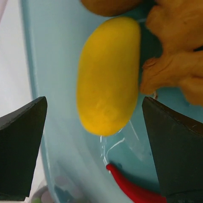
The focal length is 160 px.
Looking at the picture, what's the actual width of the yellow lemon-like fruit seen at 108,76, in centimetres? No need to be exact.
approximately 5 cm
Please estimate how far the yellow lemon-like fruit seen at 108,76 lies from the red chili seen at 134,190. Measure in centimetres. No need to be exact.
approximately 17 cm
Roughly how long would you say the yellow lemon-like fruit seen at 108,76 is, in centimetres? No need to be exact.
approximately 10 cm
